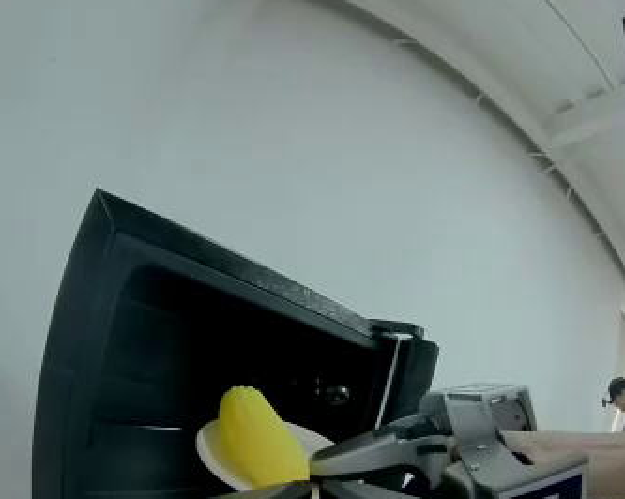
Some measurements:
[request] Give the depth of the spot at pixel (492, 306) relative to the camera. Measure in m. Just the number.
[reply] 1.30
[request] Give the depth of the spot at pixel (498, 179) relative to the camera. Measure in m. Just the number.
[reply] 1.55
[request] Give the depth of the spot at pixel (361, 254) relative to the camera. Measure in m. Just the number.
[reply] 1.10
